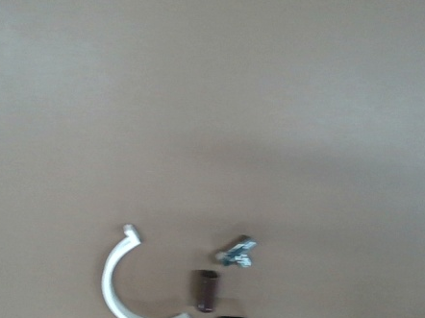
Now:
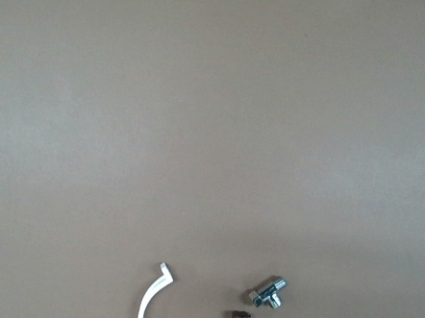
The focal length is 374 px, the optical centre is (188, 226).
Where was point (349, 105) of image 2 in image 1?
[332, 49]
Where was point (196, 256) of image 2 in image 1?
[163, 216]
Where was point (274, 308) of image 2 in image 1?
[243, 267]
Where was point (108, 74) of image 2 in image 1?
[55, 7]
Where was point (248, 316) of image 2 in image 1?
[217, 276]
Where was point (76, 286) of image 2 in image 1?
[36, 249]
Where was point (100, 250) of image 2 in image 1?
[60, 211]
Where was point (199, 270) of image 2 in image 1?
[166, 230]
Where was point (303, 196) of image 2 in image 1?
[277, 152]
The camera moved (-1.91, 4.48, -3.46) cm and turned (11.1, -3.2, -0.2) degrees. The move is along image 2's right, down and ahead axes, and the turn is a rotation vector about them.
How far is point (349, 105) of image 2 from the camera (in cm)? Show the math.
In image 1: (332, 49)
Lens distortion: small
With the camera's turn undone = (332, 49) rotated by (-11.1, 3.2, 0.2) degrees = (346, 129)
Disparity in y = 129 - 105 = 24 px
Pixels from centre = 129 - 226 = -97 px
Depth = (focal length · move down - pixels from centre · move ahead) / disparity = (374 · 4.48 - (-97) · (-3.46)) / 24 = (1675.52 - 335.62) / 24 = 1339.9 / 24 = 55.8 cm
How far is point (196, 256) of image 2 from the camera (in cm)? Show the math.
In image 1: (163, 216)
Lens distortion: small
With the camera's turn undone = (163, 216) rotated by (-11.1, 3.2, 0.2) degrees = (184, 289)
Disparity in y = 289 - 256 = 33 px
Pixels from centre = 289 - 226 = 63 px
Depth = (focal length · move down - pixels from centre · move ahead) / disparity = (374 · 4.48 - 63 · (-3.46)) / 33 = (1675.52 - (-217.98)) / 33 = 1893.5 / 33 = 57.4 cm
